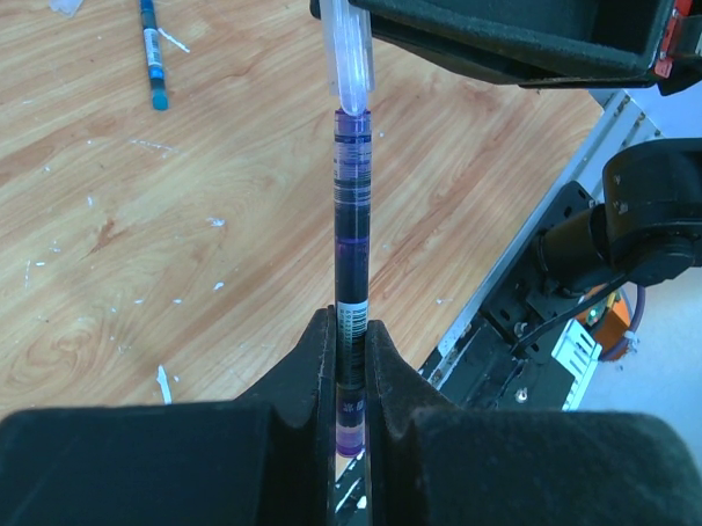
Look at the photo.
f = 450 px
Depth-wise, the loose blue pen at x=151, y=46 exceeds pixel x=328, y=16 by 211 millimetres.
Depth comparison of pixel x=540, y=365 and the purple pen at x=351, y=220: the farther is pixel x=540, y=365.
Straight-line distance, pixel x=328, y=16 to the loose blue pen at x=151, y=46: 266 millimetres.
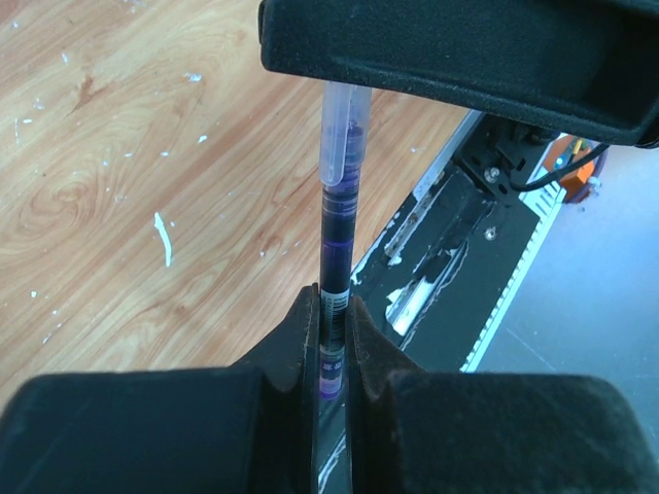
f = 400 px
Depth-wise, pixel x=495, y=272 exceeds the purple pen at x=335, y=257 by 223 millimetres.
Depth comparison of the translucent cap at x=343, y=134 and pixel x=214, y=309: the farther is pixel x=214, y=309.
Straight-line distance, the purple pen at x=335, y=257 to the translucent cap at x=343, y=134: 37 millimetres.
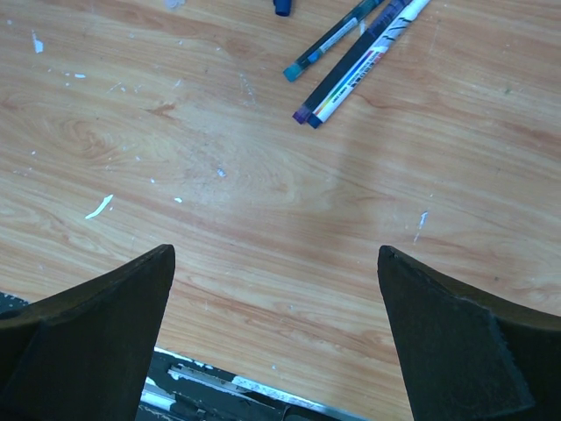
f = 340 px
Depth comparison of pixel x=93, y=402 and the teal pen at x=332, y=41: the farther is the teal pen at x=332, y=41.
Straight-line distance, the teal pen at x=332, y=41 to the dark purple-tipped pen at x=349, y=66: 20 millimetres.
